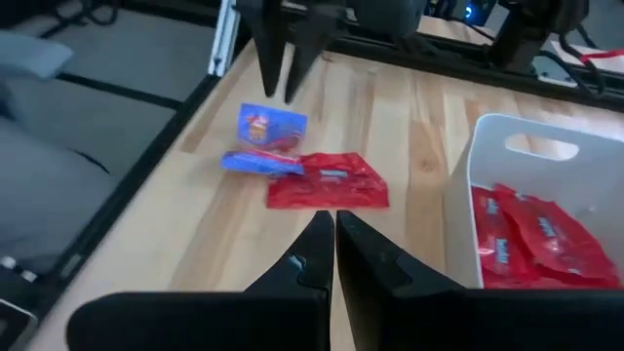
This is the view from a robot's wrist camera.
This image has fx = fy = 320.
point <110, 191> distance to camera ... 10.5 inches
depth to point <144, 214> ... 10.1 inches
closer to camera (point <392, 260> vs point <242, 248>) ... Point <392, 260>
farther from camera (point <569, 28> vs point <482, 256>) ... Point <569, 28>
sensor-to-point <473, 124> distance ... 14.8 inches
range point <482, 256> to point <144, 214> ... 10.4 inches
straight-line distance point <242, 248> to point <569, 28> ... 17.5 inches
